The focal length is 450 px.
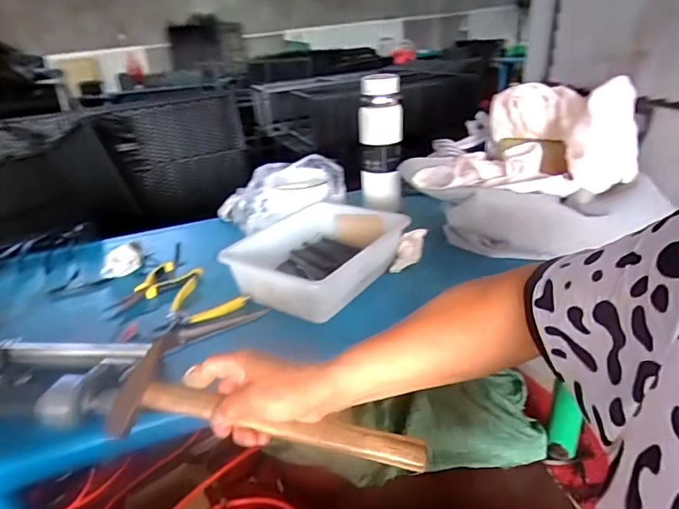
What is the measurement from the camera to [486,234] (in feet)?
2.548

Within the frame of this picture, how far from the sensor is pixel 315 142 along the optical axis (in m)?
1.836

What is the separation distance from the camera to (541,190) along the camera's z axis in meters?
0.757

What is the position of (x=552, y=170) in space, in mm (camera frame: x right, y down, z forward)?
(374, -149, 824)

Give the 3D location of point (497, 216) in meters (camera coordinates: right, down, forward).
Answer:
(0.257, -0.061, 0.756)

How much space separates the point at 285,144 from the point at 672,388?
1.762 m

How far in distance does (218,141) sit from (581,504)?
177.4 cm

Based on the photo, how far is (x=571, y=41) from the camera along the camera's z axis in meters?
0.961

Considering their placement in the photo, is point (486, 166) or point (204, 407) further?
point (486, 166)

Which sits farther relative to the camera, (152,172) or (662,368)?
(152,172)

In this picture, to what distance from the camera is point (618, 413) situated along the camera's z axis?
0.845 ft

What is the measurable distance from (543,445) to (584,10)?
0.888 m

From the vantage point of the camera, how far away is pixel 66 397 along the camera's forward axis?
47.4cm

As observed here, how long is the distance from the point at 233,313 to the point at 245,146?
148.2cm

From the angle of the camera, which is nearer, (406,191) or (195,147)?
(406,191)

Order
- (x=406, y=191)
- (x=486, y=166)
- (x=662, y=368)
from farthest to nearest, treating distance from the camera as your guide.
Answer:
(x=406, y=191)
(x=486, y=166)
(x=662, y=368)

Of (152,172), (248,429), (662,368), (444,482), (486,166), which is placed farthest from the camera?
(152,172)

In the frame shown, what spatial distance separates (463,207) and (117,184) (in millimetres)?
1528

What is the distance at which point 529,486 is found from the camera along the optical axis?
93.0cm

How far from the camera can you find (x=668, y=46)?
2.587 ft

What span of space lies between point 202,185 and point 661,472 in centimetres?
192.9

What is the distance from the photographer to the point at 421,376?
0.385 metres

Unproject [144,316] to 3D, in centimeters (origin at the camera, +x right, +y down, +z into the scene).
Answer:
(-30.0, 9.5, 67.9)
